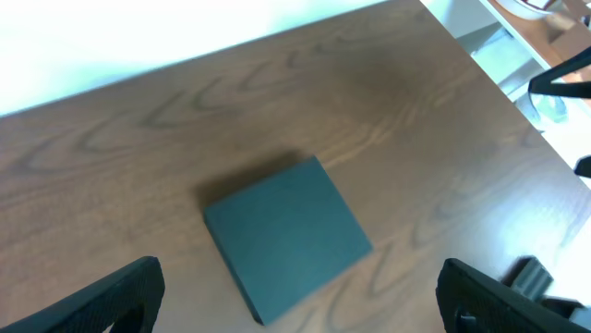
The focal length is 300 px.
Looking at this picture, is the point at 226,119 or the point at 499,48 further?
the point at 499,48

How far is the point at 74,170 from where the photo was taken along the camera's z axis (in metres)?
0.48

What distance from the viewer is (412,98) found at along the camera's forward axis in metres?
0.76

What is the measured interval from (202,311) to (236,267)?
0.11 m

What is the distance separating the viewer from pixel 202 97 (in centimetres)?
60.1

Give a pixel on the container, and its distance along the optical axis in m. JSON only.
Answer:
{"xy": [283, 230], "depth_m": 0.449}

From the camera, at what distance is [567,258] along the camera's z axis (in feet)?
2.24

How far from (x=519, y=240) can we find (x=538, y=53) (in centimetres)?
68.4

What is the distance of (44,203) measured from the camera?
454 mm

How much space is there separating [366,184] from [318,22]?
452 millimetres

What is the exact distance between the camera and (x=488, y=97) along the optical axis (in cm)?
84.5

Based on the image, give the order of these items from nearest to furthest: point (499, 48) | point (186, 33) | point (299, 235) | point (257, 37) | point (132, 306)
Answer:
point (132, 306), point (299, 235), point (186, 33), point (257, 37), point (499, 48)

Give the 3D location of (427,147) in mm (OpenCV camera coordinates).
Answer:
(306, -46, 707)

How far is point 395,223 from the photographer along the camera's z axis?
602mm

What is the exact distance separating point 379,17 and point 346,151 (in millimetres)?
470

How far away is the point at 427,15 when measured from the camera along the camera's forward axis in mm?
925

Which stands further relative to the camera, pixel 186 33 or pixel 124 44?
pixel 186 33

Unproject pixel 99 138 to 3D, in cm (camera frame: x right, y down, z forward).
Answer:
(-34.4, -5.0, 51.5)
